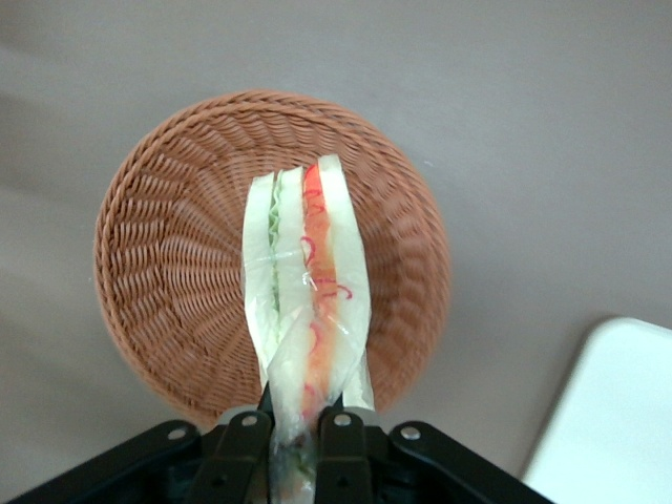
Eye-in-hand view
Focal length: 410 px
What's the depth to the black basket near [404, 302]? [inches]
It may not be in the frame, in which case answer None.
None
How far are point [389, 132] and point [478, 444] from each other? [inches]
about 12.3 inches
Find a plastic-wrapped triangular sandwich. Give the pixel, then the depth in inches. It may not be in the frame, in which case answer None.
[305, 298], 5.9 inches
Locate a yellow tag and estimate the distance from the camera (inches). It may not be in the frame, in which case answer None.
None
